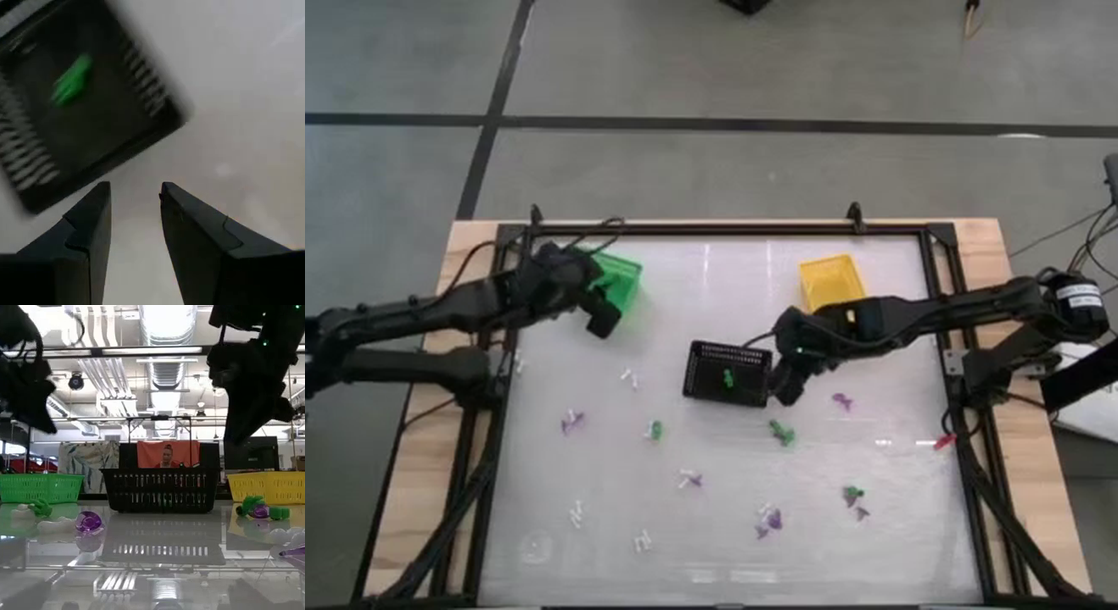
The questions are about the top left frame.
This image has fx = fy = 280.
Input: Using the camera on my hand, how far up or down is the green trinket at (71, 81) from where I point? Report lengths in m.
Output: up 0.03 meters
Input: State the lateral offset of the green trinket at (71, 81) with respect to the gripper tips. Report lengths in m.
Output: left 0.04 meters
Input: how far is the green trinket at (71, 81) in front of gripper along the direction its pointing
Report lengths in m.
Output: about 0.11 meters
